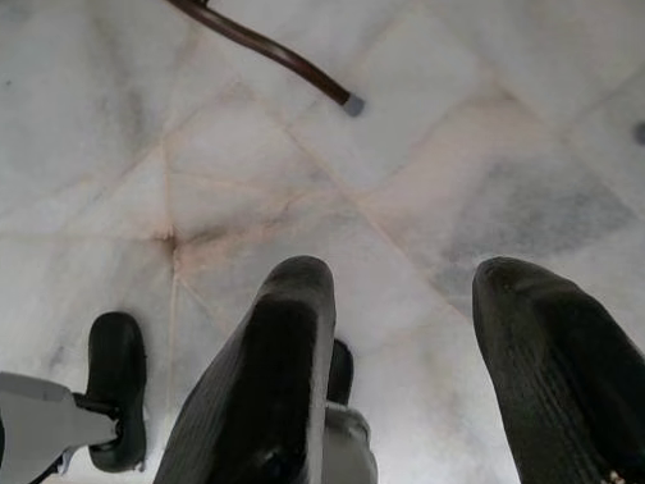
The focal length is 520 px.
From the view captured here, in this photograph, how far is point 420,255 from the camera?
665 mm

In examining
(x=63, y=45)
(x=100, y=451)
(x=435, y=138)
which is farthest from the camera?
(x=63, y=45)

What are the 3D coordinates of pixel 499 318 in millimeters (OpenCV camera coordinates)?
(29, 12, 84)

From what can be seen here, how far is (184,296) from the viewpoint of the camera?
68.7cm

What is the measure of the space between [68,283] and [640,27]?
2.916 feet

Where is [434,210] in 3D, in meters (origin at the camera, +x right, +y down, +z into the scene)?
(0.146, -0.041, 0.672)

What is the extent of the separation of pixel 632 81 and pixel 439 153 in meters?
0.286

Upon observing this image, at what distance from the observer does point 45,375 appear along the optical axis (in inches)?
27.22

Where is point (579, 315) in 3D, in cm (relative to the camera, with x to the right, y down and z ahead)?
(3.4, 1.0, 6.9)

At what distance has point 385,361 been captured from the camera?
65.0cm

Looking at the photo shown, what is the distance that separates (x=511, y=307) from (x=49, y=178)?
2.586ft

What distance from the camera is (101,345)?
0.646 m

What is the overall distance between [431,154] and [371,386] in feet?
1.020

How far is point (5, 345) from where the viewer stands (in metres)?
0.705

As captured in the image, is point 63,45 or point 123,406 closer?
point 123,406

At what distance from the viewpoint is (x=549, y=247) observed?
65.0 centimetres

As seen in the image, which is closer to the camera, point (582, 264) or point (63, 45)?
point (582, 264)

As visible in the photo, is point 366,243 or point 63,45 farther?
point 63,45

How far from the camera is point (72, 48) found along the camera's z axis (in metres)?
0.782

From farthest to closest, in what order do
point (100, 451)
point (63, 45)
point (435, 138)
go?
point (63, 45), point (435, 138), point (100, 451)

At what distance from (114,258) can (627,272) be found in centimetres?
67.0

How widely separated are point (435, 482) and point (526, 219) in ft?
1.132

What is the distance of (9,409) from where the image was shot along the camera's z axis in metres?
0.378
